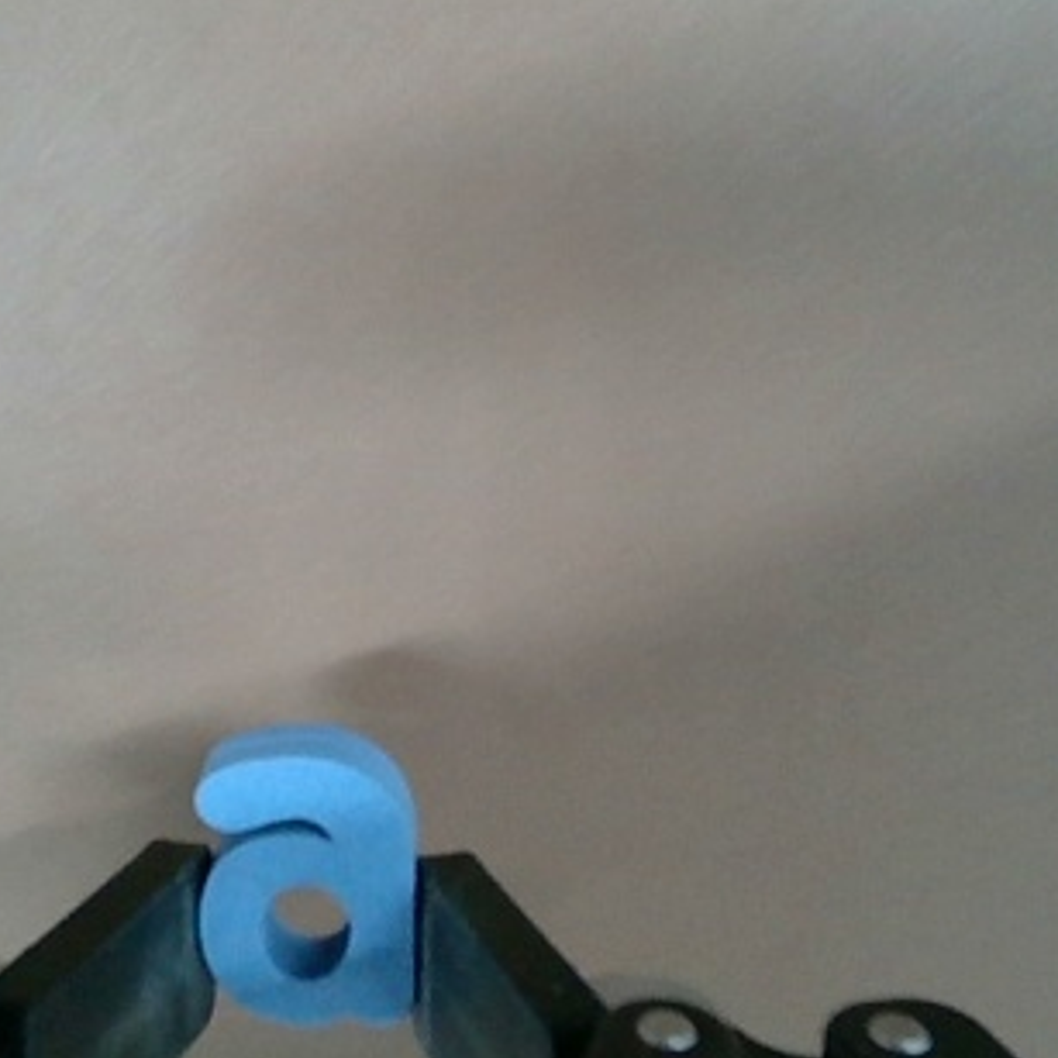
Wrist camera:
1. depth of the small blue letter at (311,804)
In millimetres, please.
roughly 142 mm
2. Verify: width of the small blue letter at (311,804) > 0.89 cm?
yes
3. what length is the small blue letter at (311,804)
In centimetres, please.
roughly 3.3 cm
